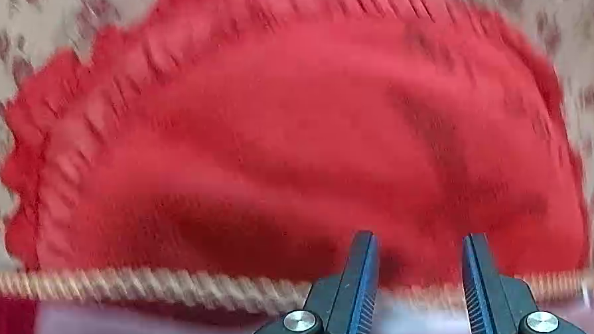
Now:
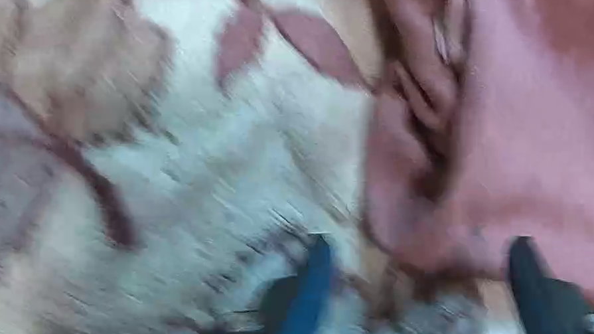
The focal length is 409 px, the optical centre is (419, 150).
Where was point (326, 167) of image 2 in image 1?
out of view
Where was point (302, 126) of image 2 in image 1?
out of view
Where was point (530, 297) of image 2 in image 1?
on the gripper
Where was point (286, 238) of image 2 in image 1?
out of view
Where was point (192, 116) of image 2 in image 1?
out of view
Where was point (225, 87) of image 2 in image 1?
out of view
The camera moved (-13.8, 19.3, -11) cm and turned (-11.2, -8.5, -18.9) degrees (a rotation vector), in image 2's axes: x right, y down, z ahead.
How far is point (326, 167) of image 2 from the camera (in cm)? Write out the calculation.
Same point in image 1: out of view, so can't triangulate
Depth by eye ≈ 15.2 cm
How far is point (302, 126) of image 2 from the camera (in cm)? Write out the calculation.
Same point in image 1: out of view, so can't triangulate
Depth by eye ≈ 15.3 cm
